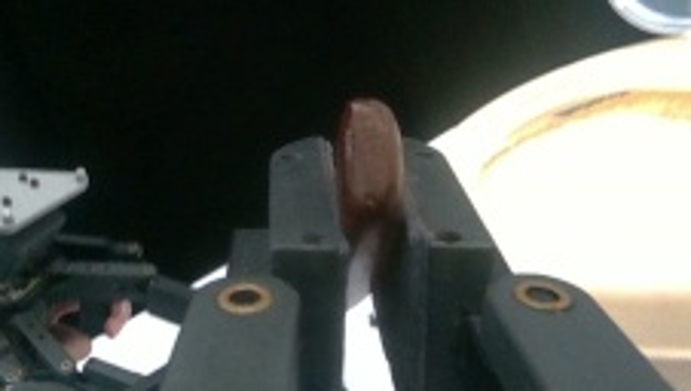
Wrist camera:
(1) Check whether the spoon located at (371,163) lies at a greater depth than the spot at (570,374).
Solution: Yes.
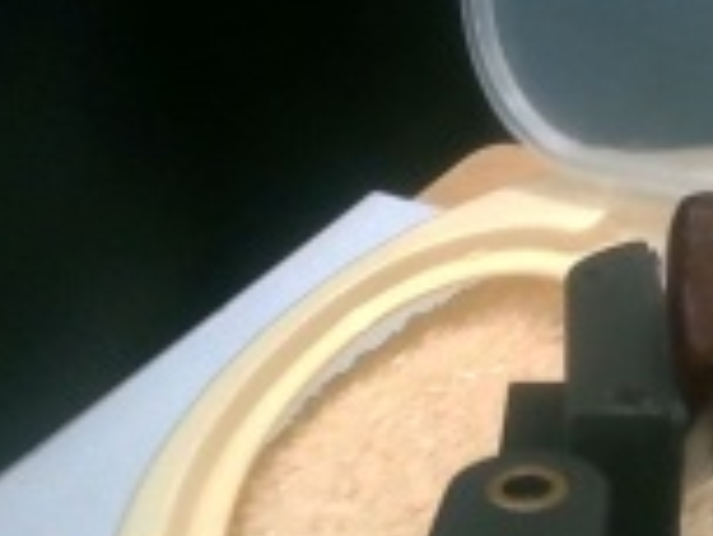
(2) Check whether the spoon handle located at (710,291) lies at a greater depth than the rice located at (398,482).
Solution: No.
